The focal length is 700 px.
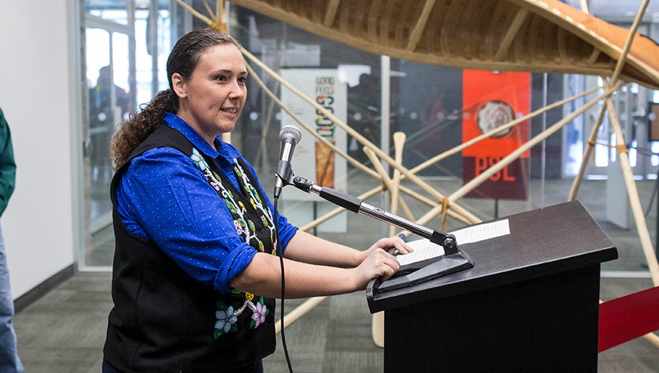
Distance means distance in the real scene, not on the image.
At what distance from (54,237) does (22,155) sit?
0.66 m

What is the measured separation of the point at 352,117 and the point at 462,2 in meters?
1.75

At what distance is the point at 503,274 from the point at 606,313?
1.14 metres

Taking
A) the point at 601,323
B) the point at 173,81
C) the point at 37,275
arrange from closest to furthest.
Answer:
the point at 173,81, the point at 601,323, the point at 37,275

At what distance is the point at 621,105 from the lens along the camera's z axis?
4.54m

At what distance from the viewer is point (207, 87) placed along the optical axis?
1233mm

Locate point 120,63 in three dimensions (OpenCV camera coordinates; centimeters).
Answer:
(-137, -81, 455)

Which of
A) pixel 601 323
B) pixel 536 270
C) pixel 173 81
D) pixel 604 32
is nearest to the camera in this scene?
pixel 536 270

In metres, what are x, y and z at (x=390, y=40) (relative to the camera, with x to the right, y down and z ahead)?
(0.26, -0.63, 3.02)

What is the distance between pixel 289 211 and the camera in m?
4.78

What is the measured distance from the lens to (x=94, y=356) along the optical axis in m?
3.20

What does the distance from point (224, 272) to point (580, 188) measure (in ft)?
13.1

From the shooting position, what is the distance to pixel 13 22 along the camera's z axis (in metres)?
3.67

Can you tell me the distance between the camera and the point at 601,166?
457 cm

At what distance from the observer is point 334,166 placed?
4.67m

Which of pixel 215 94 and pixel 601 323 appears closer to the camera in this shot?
pixel 215 94

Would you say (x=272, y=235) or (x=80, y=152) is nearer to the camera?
(x=272, y=235)

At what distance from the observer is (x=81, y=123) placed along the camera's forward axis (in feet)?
14.8

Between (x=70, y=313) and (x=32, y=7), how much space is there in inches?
68.2

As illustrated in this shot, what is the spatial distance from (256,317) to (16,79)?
303 cm

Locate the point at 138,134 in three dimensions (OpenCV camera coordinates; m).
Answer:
(-0.35, -0.10, 1.29)

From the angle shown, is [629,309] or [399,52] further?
[399,52]

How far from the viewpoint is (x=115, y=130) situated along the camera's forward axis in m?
1.35
